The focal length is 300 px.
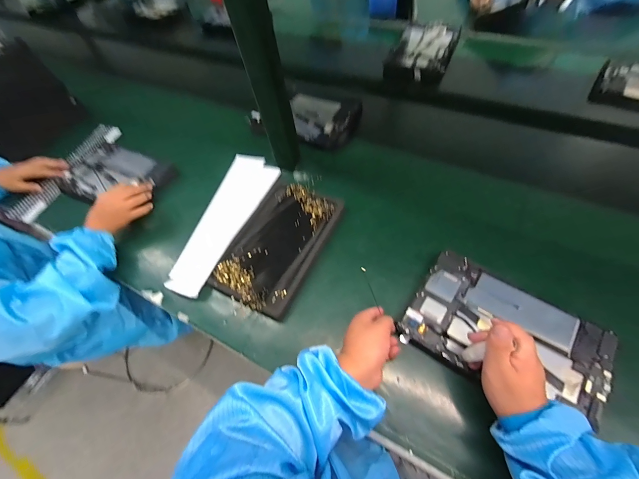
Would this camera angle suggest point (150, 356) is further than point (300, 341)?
Yes

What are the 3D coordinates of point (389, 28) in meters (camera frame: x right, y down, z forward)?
(0.236, -0.709, 1.000)

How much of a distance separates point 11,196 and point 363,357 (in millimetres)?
866

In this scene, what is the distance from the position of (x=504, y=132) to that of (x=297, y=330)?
608 mm

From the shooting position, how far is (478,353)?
1.160ft

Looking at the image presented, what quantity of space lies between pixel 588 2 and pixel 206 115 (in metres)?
1.209

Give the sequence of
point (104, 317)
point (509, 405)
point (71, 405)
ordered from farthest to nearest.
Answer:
1. point (71, 405)
2. point (104, 317)
3. point (509, 405)

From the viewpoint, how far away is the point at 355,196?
0.602 meters

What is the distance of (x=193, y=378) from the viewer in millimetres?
1267

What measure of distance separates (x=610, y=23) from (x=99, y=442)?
2241 mm

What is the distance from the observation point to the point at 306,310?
0.472 m

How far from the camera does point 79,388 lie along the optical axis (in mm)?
1200

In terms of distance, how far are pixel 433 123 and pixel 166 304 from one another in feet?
2.249

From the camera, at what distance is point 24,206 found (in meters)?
0.677

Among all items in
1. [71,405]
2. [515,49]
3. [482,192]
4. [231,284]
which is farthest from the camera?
[71,405]

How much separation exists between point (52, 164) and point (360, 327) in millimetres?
815

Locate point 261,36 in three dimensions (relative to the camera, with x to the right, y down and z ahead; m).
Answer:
(-0.081, -0.286, 0.418)

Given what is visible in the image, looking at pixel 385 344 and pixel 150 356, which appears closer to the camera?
pixel 385 344

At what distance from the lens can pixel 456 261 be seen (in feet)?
1.525

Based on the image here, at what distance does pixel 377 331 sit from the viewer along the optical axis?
37.6 centimetres

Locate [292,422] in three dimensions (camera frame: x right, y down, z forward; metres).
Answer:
(-0.027, 0.186, 0.300)

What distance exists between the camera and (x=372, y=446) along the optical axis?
373 millimetres

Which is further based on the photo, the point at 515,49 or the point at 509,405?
the point at 515,49
